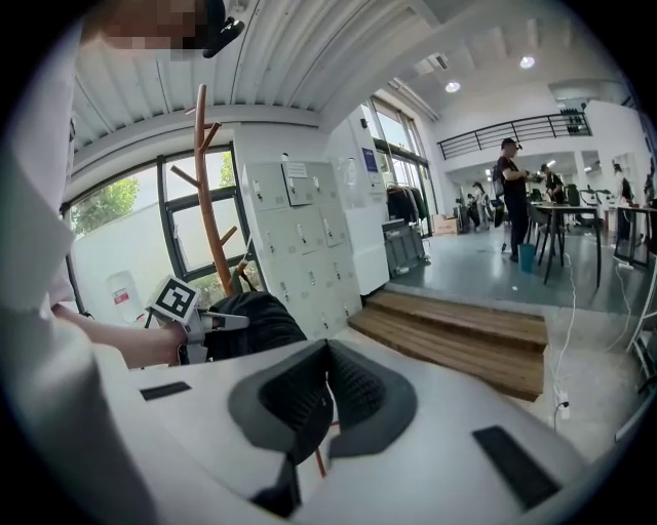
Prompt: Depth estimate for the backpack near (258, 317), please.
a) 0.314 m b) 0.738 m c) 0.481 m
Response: a) 0.314 m

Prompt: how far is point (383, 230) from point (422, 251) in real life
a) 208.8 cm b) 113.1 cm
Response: b) 113.1 cm

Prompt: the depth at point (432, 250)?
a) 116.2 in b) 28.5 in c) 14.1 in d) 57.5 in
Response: a) 116.2 in

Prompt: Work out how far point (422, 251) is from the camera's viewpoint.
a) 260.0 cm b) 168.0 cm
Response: a) 260.0 cm

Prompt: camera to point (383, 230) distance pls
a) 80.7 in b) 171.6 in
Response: a) 80.7 in

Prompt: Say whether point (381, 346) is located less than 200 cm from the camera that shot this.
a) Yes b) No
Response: a) Yes

